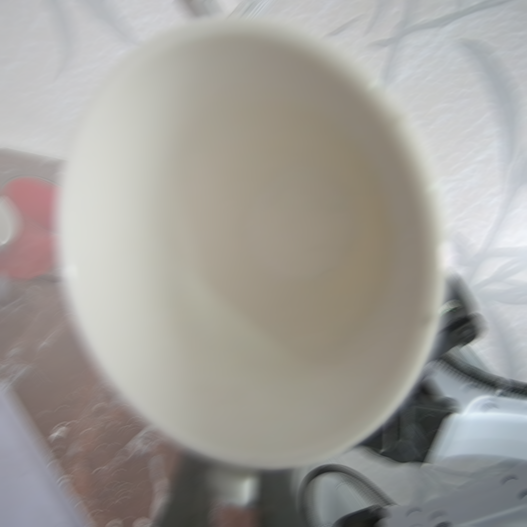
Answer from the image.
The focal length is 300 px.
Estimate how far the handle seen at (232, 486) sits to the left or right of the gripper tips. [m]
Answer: Left 0.002 m
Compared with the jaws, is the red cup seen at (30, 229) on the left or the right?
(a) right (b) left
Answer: (b) left
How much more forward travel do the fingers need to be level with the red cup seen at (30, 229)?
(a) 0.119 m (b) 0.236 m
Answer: (b) 0.236 m
